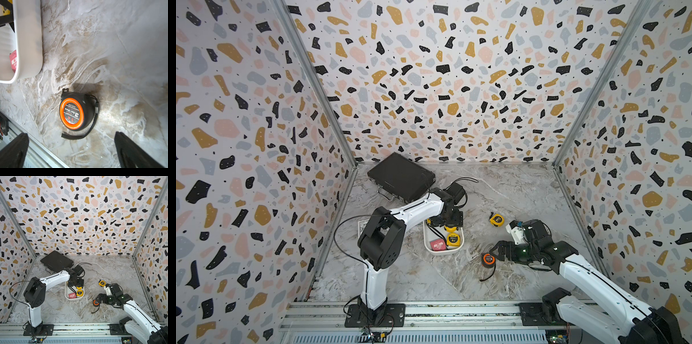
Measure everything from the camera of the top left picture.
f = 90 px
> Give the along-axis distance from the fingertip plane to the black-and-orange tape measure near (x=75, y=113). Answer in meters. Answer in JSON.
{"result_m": 0.045}
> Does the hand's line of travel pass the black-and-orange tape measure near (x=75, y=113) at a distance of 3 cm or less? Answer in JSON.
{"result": true}
